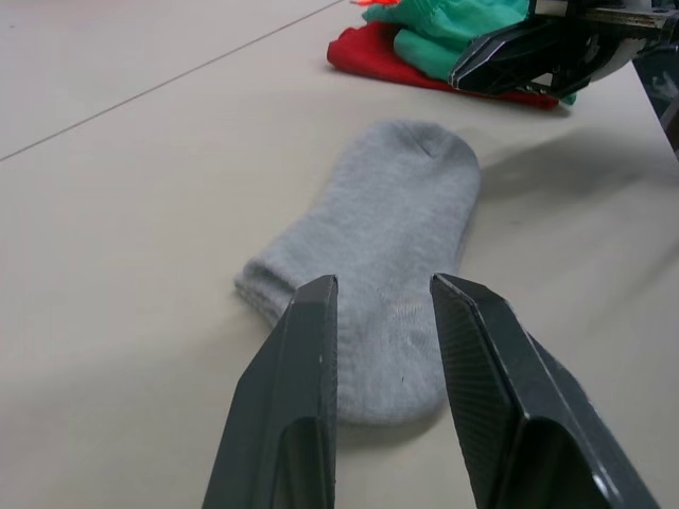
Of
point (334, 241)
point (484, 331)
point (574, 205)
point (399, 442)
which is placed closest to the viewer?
point (484, 331)

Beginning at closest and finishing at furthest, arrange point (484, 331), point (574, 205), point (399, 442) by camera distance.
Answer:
point (484, 331) → point (399, 442) → point (574, 205)

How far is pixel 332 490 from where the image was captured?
0.215 feet

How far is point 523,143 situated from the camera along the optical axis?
1.009 ft

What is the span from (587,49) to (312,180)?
0.172m

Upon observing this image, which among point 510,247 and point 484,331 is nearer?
point 484,331

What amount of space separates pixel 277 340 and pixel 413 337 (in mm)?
83

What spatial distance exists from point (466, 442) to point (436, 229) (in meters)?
0.130

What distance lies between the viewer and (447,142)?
24.7 centimetres

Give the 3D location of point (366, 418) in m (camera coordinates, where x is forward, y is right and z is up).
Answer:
(0.130, 0.010, -0.053)

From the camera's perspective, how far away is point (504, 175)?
27.6cm

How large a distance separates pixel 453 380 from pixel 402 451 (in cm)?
5.9

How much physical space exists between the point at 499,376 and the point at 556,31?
0.231 metres

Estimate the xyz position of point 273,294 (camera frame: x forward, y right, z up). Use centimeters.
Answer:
(16.2, -2.4, -1.7)

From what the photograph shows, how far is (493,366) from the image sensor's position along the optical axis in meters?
0.063

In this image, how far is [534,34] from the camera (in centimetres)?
21.6

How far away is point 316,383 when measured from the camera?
2.41 inches

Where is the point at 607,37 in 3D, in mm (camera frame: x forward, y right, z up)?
(220, 149, 116)

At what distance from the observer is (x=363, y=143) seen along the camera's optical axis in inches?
9.57

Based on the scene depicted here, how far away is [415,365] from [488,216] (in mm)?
135

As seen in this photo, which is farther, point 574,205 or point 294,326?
point 574,205

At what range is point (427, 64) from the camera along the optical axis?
1.211 feet

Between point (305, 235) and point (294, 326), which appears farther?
point (305, 235)
